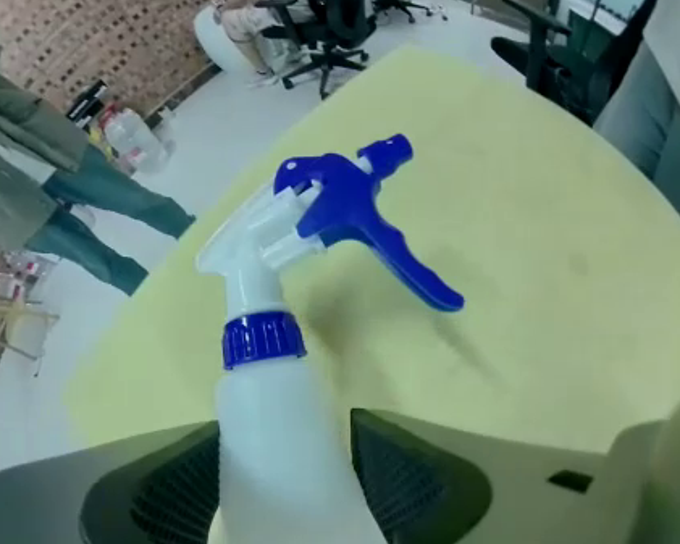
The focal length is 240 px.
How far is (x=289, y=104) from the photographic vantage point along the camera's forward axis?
1385 millimetres

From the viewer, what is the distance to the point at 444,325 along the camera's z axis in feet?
0.503

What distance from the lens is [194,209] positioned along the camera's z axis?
1143mm

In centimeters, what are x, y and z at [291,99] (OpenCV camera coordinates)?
(-26.5, -112.7, 140.1)

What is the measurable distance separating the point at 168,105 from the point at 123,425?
2562 mm

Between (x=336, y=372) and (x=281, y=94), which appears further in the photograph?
(x=281, y=94)

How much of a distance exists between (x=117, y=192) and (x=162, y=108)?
6.005 feet

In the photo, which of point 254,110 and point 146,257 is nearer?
point 146,257

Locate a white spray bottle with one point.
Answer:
(268, 423)

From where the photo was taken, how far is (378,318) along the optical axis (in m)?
0.157

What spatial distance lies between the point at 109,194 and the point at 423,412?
0.867 metres

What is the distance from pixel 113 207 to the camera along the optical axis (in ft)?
1.785

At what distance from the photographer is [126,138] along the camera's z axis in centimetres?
106.7

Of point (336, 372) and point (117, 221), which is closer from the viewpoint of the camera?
point (336, 372)

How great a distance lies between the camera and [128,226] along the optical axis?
46.43 inches

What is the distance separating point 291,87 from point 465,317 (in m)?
1.875

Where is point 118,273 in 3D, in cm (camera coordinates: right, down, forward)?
(-73.2, -1.1, 60.9)

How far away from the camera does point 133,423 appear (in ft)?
0.444
